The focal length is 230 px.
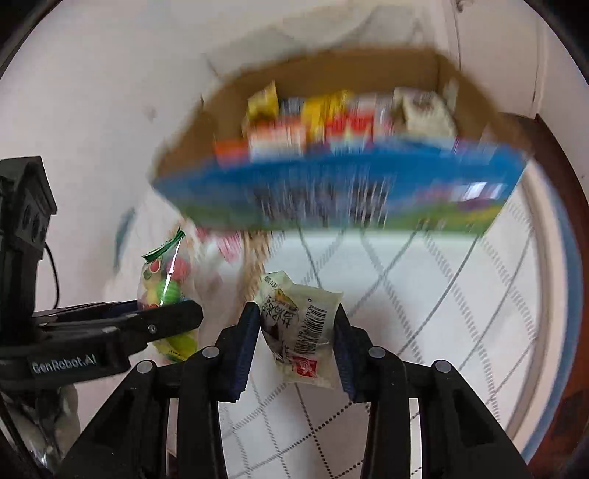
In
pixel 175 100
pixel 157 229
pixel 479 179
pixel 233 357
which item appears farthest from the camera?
pixel 175 100

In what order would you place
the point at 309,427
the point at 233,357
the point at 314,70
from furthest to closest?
the point at 314,70 → the point at 309,427 → the point at 233,357

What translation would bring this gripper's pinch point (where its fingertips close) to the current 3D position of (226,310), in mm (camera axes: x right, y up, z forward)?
(-81, -35, 137)

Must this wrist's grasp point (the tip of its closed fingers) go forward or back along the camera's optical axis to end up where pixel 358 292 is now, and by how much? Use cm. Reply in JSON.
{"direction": "forward", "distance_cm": 7.3}

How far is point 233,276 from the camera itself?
0.28 m

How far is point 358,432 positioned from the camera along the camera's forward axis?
0.16 metres

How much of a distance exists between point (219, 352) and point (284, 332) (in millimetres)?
40

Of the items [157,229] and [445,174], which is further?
[157,229]

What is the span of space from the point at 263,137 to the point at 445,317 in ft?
0.88

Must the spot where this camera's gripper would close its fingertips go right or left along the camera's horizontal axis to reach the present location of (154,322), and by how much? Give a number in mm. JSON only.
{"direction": "left", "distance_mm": 82}

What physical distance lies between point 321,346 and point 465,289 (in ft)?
0.49

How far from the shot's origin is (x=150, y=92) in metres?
0.82

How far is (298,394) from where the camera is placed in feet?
0.65

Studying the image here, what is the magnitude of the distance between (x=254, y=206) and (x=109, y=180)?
3.208 ft

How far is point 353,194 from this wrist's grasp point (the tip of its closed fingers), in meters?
0.10

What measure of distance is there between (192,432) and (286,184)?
157 millimetres

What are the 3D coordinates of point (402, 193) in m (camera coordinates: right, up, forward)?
(0.079, 0.041, 0.146)

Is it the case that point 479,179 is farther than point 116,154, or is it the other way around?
point 116,154

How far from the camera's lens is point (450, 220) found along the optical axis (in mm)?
158

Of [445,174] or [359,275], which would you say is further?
[359,275]

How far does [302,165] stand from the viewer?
0.456 ft

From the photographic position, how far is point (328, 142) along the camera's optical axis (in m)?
0.23

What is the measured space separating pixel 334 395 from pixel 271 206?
7.30 inches

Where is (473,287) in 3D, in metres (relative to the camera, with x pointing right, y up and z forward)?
(0.161, -0.032, 0.152)

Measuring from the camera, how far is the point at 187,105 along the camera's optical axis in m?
1.05

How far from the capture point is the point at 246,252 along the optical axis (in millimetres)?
278

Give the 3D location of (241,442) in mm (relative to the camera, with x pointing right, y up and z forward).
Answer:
(-59, -228, 197)
